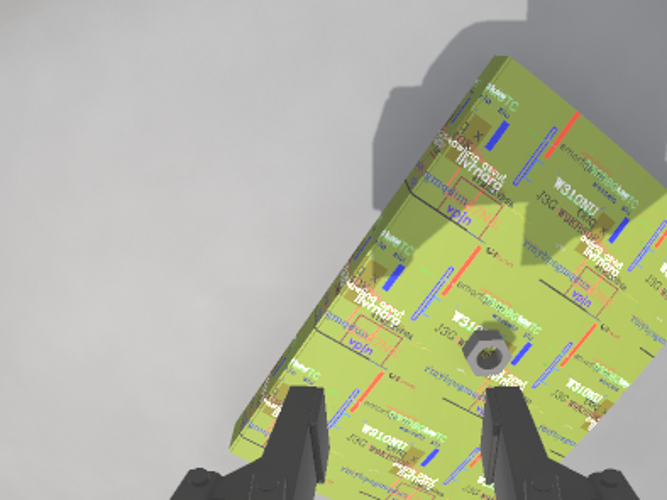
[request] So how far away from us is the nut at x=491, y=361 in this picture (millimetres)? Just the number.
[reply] 207
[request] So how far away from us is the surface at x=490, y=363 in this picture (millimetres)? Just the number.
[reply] 207
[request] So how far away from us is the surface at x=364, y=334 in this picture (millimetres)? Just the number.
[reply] 208
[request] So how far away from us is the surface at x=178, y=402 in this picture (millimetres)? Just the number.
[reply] 247
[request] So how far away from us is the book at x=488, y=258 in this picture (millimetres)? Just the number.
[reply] 196
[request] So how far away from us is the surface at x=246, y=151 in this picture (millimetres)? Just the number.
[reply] 206
